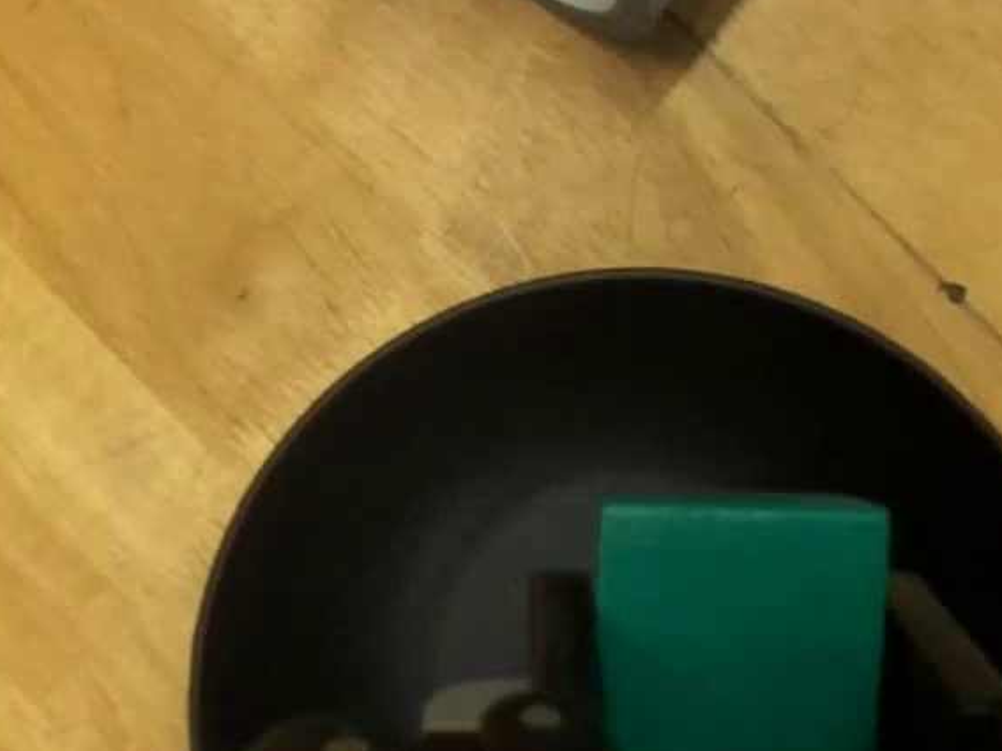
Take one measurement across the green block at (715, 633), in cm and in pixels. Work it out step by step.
Physical size: about 3.3 cm
Edges: (598, 630), (882, 638)
Apparent size = sqrt((882 - 598)^2 + (638 - 630)^2) = 284 px
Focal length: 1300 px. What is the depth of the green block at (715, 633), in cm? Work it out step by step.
Depth = focal length * physical size / apparent size = 1300 * 3.3 / 284 = 15.1 cm
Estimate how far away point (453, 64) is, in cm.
31.4
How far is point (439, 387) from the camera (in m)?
0.265
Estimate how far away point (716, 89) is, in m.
0.308
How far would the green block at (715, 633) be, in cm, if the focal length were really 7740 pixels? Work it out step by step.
Depth = focal length * physical size / apparent size = 7740 * 3.3 / 284 = 89.9 cm
